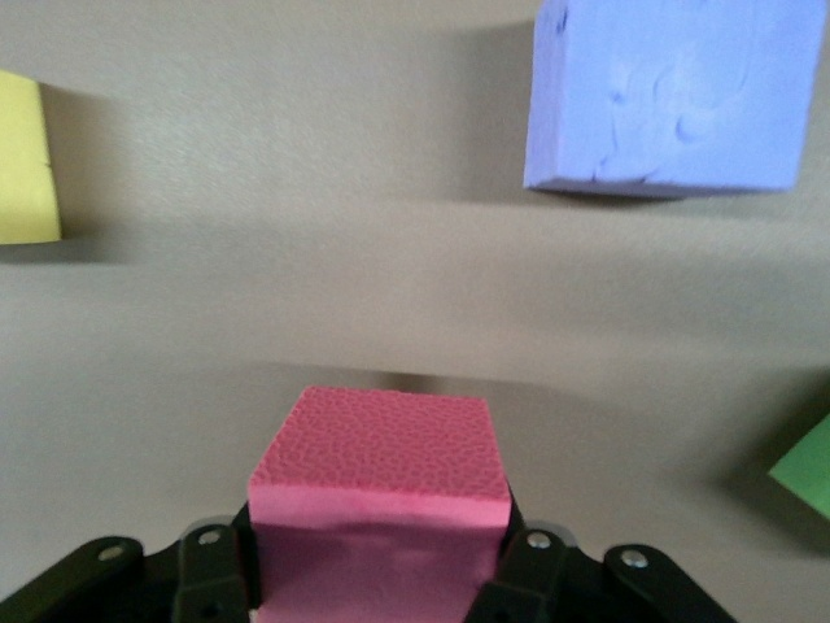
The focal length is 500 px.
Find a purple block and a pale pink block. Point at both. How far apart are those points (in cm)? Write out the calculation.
Purple block: at (664, 97), depth: about 12.5 cm
Pale pink block: at (379, 493), depth: about 11.1 cm
Gap across the image: about 11.7 cm
Depth gap = 12.5 - 11.1 = 1.4 cm
Straight-line distance = sqrt(gap across the image^2 + depth gap^2) = sqrt(11.7^2 + 1.4^2) = 11.8 cm
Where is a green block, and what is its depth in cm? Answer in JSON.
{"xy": [802, 470], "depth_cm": 19.1}
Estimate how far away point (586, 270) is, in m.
0.194
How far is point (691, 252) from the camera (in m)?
0.189
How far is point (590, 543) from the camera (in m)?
0.217
